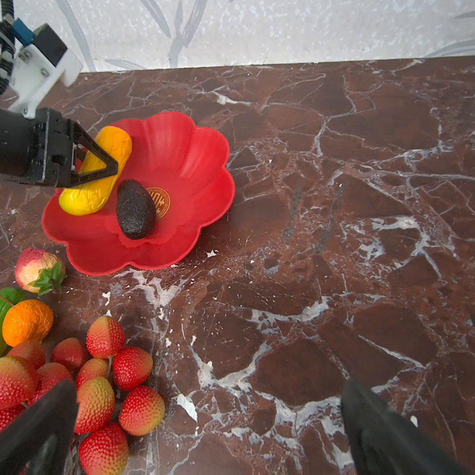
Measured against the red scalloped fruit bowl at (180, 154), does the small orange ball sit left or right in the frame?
Left.

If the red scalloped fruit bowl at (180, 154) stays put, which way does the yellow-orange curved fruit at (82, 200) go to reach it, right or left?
Right.

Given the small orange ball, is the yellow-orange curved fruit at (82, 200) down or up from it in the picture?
Up.

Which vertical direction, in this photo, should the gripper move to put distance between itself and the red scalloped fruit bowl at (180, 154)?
Down.

